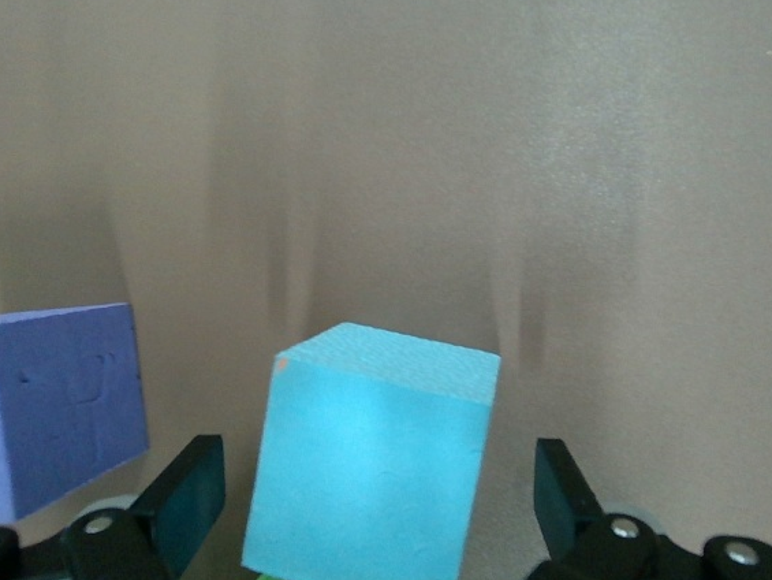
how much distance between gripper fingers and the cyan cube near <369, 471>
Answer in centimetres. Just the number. 2.9
